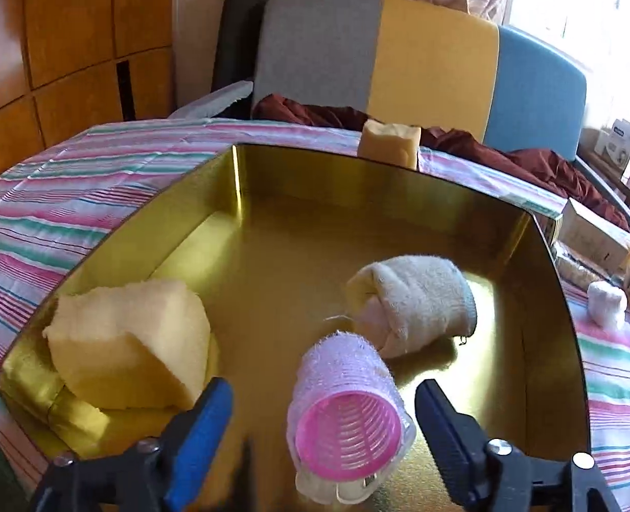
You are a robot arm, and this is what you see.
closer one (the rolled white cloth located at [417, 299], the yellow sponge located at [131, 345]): The yellow sponge
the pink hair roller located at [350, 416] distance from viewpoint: 102mm
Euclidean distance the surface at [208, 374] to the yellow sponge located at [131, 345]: 59mm
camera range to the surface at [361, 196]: 276mm
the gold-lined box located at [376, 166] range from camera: 255mm
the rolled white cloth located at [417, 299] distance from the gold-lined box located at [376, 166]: 143mm
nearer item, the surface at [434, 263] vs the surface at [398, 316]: The surface at [398, 316]
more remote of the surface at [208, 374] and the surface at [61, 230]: The surface at [61, 230]
